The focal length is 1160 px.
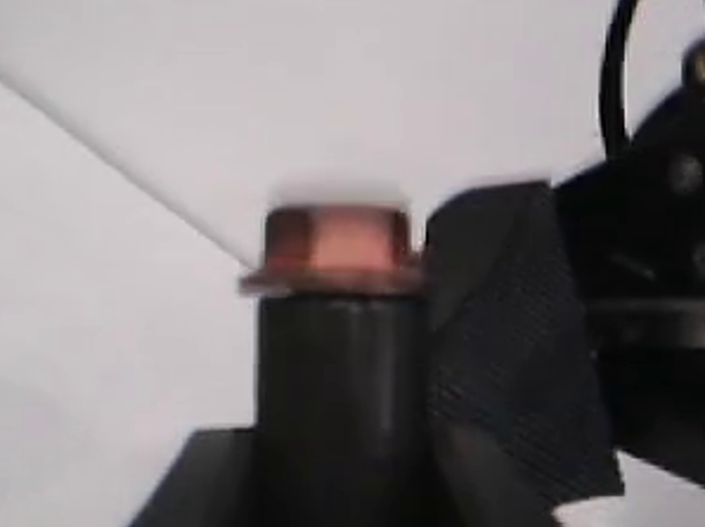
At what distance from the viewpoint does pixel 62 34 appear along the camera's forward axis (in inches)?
31.98

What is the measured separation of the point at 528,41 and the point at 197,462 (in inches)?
24.20

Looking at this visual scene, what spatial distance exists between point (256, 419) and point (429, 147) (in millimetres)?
630

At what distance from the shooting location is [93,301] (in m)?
0.696

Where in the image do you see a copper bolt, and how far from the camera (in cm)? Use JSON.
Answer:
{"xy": [337, 249], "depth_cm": 11.4}

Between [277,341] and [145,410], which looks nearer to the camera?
[277,341]

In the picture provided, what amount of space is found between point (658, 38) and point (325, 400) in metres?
0.588

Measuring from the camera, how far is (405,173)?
74.8 centimetres

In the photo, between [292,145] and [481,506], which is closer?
[481,506]

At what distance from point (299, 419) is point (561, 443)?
2.90 inches

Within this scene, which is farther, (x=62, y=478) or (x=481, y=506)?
(x=62, y=478)

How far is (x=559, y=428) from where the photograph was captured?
174 millimetres

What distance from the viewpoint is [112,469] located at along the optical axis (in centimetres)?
59.2

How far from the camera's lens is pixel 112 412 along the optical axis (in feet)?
2.052

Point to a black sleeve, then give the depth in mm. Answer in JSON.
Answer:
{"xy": [337, 440], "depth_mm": 110}

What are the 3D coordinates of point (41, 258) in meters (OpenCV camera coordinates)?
(-0.188, -0.003, 0.702)

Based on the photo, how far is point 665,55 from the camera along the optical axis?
65.5cm

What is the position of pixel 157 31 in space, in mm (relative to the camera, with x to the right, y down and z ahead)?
(-132, -157, 783)

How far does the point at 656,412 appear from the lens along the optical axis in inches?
7.46
